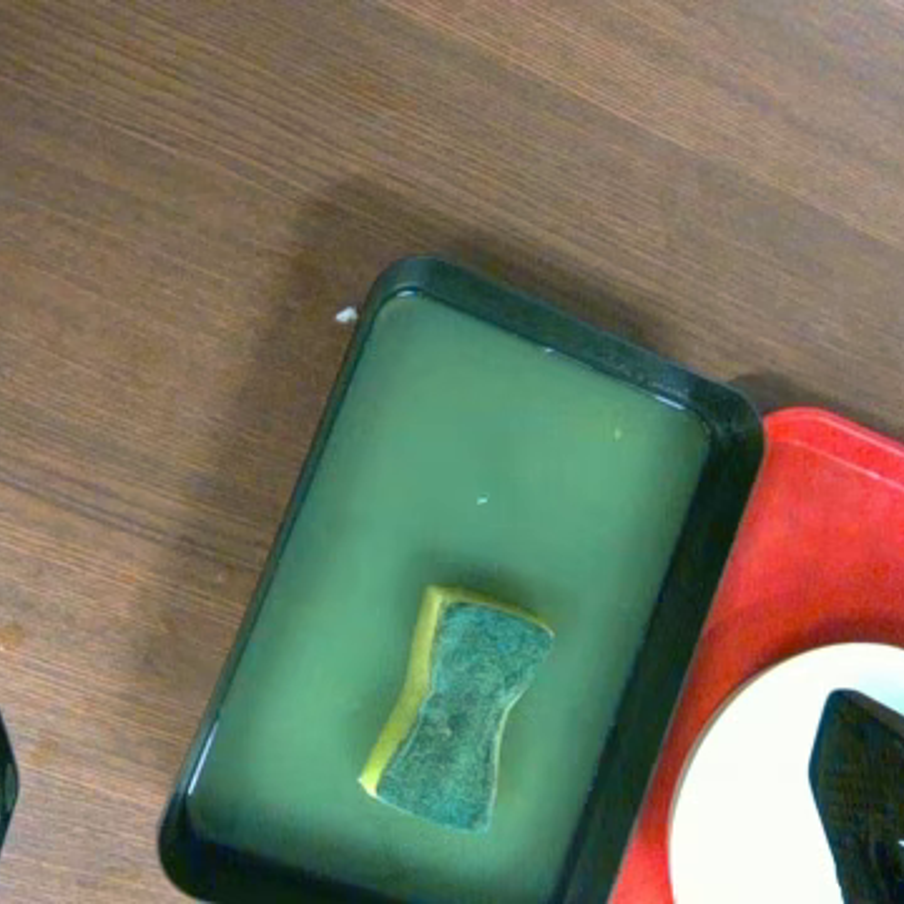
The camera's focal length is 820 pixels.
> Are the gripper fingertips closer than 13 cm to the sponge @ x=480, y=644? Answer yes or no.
No
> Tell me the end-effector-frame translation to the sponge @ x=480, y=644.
2.6 cm right; 15.2 cm down; 20.3 cm forward
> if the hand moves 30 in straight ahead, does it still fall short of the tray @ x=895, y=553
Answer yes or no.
No
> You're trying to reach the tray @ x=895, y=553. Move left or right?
Right
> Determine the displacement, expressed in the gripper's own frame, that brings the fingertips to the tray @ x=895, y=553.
24.2 cm right; 15.6 cm down; 27.9 cm forward
